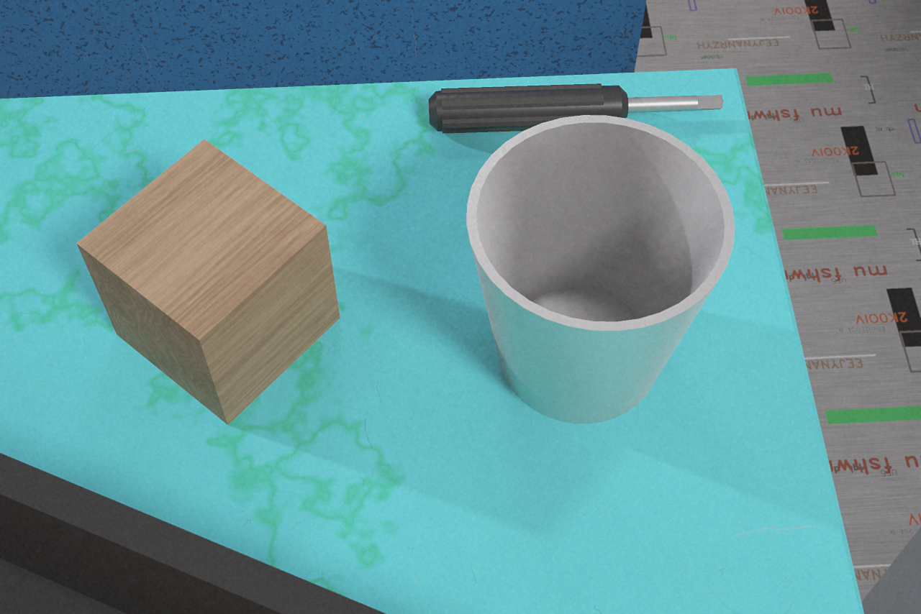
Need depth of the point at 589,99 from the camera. roughly 485 mm
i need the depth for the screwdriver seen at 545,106 roughly 485 mm
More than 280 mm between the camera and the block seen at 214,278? yes
